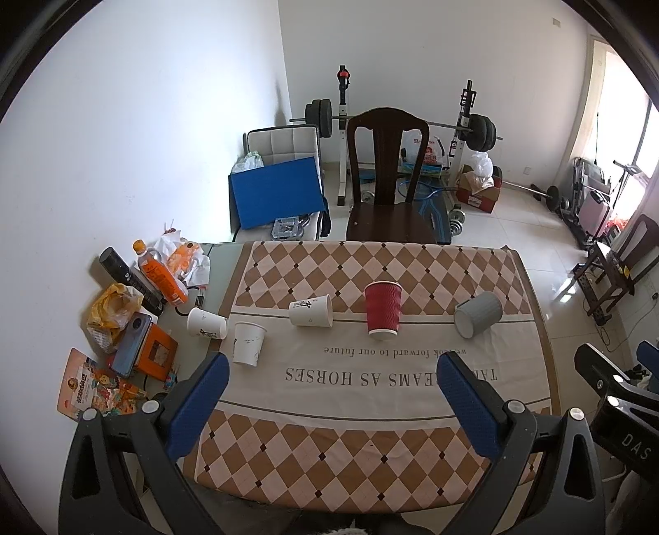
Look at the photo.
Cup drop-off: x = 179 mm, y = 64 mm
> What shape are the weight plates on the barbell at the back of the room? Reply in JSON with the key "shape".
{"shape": "round"}
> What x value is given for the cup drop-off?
179 mm
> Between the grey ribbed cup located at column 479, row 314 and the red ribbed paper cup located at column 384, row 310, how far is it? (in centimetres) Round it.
roughly 22 cm
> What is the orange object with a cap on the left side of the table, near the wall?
a plastic bottle
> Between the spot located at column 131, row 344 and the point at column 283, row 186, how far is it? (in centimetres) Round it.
roughly 100 cm
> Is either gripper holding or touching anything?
No, both grippers are open and empty.
